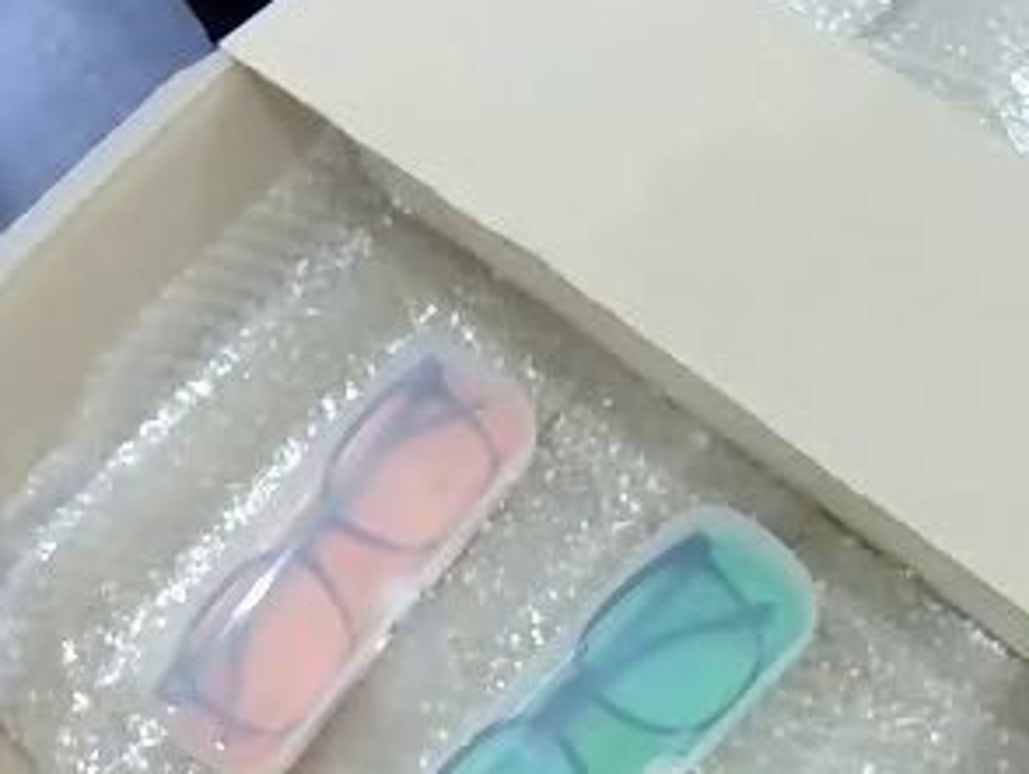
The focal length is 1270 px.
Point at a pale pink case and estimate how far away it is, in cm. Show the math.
Location: (348, 562)
Endpoints: (189, 752), (491, 369)
Size in the image = sqrt((491 - 189)^2 + (752 - 369)^2) = 488 px
Actual size ≈ 17.3 cm
Depth = focal length * actual size / size in the image = 1270 * 17.3 / 488 = 45.0 cm
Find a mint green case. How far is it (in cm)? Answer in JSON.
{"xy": [600, 723], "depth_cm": 38.1}
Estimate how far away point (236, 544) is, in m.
0.434
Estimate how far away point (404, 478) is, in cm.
44.2
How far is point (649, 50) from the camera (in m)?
0.390
